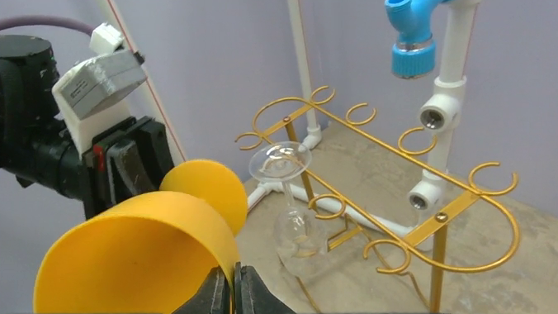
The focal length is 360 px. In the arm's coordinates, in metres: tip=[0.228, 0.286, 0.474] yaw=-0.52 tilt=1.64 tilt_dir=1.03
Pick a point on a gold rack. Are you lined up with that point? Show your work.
Gold rack: at (434, 226)
Where the gripper would land if it went straight down: (234, 255)
Offset right in the picture ≈ 0.125 m
Offset up in the picture ≈ 0.102 m
Picture right, in the arm's axes = (cos(yaw), sin(yaw)) = (cos(-0.52), sin(-0.52)) = (0.868, -0.497)
Picture up, in the arm's axes = (-sin(yaw), cos(yaw)) = (0.497, 0.868)
Move = offset right × picture right + offset up × picture up = 0.125 × (0.868, -0.497) + 0.102 × (0.497, 0.868) = (0.159, 0.026) m
Goal = tip + move = (0.228, 0.286) + (0.159, 0.026) = (0.387, 0.312) m
Length of the move = √(0.159² + 0.026²) = 0.161 m
Lined up (within 0.02 m)? 0.161 ≥ 0.02, so no
